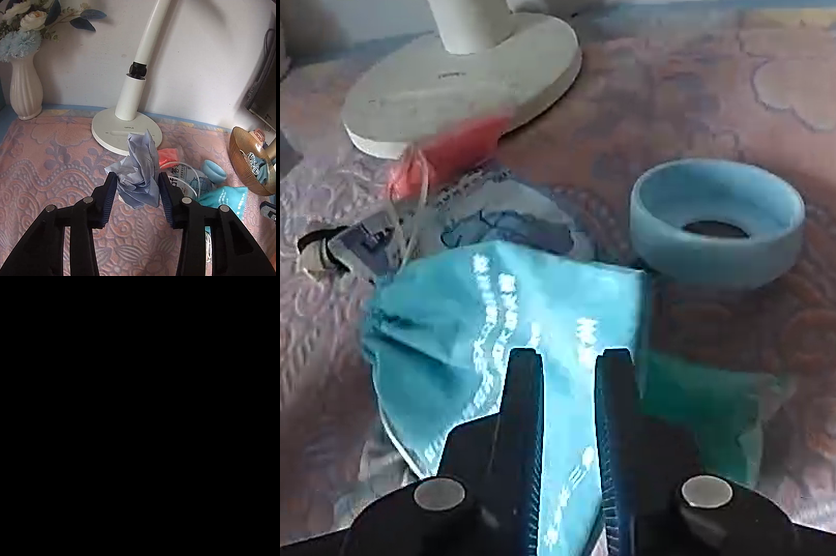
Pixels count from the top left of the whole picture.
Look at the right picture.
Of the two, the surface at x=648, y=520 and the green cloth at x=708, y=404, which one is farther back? The green cloth at x=708, y=404 is farther.
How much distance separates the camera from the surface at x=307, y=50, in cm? About 54.1 cm.
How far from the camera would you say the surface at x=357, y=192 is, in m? The depth is 0.350 m.
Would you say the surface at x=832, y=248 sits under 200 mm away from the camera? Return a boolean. false
